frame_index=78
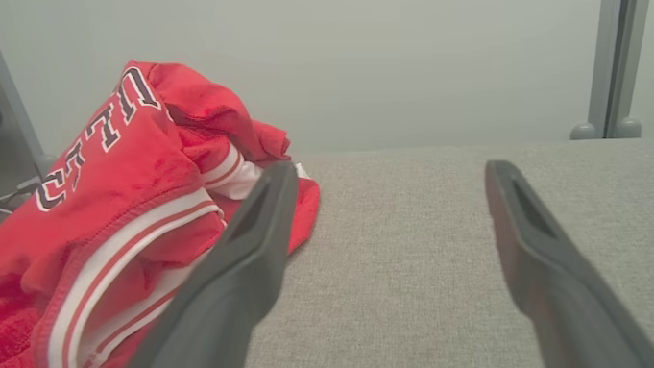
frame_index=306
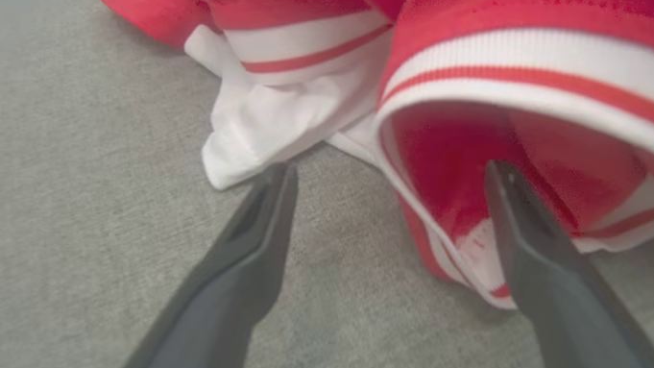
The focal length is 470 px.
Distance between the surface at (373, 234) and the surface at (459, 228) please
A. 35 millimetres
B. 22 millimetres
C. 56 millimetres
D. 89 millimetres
A.
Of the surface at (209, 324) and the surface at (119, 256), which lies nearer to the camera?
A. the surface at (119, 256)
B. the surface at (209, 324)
B.
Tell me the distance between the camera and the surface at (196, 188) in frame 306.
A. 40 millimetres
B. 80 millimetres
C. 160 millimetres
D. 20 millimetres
C.
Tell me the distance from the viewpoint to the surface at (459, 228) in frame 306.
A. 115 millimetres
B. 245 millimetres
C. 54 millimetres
A.
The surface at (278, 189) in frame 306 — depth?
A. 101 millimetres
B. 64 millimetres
A.
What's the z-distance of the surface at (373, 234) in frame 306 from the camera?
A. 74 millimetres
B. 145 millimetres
B.
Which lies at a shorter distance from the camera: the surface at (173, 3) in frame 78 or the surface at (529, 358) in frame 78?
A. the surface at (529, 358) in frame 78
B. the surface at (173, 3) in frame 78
A.
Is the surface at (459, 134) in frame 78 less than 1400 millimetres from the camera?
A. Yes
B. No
A.
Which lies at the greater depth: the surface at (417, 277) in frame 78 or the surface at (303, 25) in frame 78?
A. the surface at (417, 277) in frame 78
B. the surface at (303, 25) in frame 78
B.
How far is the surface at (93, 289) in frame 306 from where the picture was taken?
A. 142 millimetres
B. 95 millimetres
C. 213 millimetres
A.
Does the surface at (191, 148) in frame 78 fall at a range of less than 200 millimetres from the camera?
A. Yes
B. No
B.
